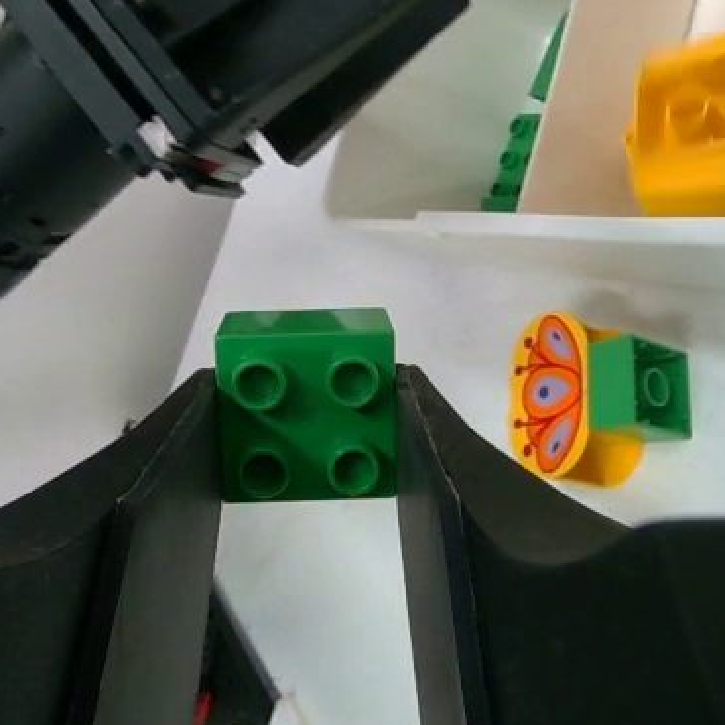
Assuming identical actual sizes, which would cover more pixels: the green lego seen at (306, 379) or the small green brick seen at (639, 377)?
the green lego
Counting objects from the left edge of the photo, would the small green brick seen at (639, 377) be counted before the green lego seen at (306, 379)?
no
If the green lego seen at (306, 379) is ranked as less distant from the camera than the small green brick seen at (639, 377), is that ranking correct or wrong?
correct
